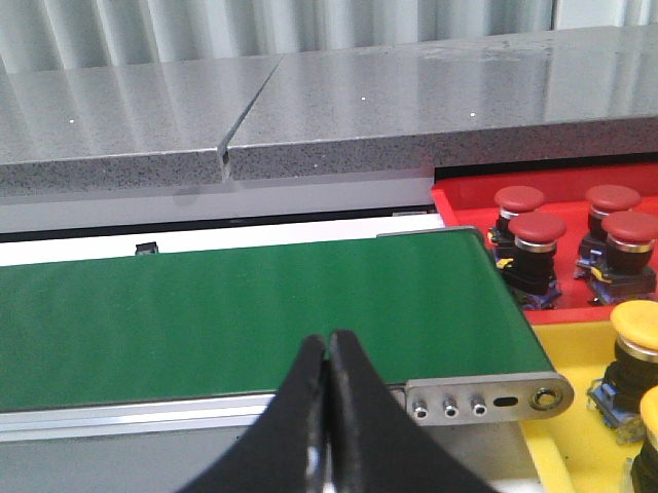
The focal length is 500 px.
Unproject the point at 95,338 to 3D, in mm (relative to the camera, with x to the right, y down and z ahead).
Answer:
(-139, 62, 306)

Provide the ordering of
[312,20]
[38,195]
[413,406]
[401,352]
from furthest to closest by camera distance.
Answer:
[312,20] → [38,195] → [401,352] → [413,406]

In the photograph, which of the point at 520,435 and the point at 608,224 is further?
the point at 608,224

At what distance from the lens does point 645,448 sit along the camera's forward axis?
0.765 feet

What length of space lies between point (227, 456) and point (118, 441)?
9.21 inches

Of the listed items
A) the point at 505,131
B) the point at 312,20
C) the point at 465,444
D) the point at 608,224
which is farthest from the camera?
the point at 312,20

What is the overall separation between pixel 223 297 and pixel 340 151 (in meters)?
0.24

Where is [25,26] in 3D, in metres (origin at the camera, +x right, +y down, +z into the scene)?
(-0.639, -0.443, 1.084)

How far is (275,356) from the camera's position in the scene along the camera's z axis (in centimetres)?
27.8

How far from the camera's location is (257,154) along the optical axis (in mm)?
526

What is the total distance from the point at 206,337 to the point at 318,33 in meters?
0.93

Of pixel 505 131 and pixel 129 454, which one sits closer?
pixel 129 454

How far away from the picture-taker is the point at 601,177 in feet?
1.77

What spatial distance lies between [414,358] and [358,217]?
1.050ft

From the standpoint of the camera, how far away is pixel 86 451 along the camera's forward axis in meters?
0.27

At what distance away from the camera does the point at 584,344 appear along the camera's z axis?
0.34 metres

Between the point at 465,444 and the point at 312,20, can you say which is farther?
the point at 312,20

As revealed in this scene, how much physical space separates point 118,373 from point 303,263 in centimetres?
13.8

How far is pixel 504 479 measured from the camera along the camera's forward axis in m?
0.28

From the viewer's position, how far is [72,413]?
259 mm

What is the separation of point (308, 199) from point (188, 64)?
618mm

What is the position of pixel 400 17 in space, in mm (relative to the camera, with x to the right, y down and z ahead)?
(154, -447, 1051)

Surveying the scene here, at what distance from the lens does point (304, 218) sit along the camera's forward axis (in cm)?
57.7
